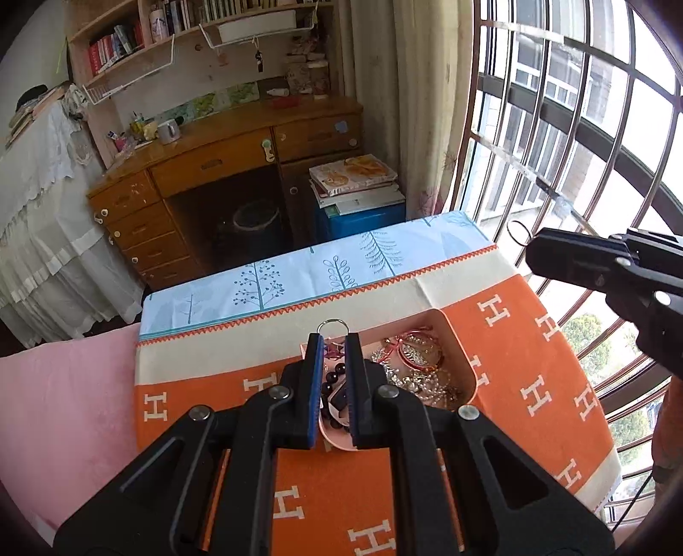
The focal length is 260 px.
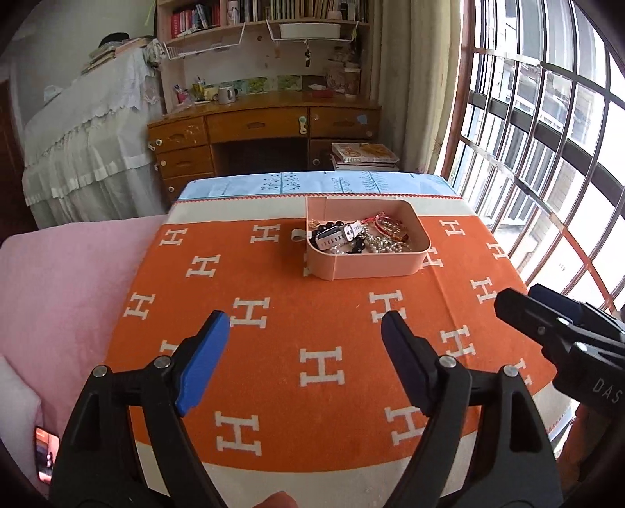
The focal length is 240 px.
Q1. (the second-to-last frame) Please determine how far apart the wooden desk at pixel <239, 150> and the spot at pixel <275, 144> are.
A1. 0.138 meters

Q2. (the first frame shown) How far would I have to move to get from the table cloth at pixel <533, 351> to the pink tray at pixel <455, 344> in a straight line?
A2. 0.150 meters

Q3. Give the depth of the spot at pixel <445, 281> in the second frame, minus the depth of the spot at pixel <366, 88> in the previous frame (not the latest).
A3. -0.532 meters

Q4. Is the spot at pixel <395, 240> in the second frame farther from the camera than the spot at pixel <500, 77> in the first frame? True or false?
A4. false

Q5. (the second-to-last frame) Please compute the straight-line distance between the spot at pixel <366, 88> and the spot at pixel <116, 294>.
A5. 1.494 meters

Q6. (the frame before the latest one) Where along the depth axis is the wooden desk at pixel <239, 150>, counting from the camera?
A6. 0.849 meters

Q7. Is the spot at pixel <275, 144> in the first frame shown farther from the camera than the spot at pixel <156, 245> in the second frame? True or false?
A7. true

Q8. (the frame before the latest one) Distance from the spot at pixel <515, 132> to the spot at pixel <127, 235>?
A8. 1.523 meters

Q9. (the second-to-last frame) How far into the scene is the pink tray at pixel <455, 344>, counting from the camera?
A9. 0.279 meters

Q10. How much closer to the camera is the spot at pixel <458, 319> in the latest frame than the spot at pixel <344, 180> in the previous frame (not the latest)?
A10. 0.524 meters

